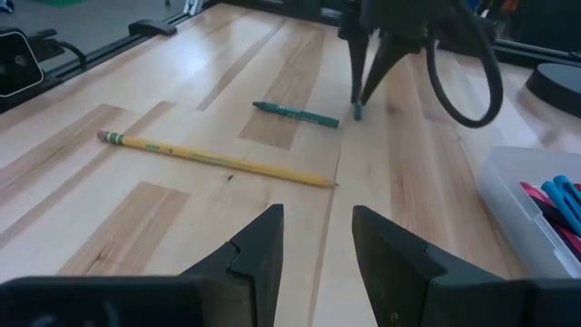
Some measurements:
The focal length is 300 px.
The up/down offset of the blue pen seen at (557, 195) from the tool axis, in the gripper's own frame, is 3.4 cm down.
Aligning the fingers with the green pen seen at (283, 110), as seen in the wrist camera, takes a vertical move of 0.4 cm up.
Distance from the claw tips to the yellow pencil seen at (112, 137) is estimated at 19.6 cm.
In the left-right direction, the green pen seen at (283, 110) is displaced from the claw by 1.8 cm left.
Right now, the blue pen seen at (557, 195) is 19.6 cm from the gripper tips.
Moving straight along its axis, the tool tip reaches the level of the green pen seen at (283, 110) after 19.9 cm.
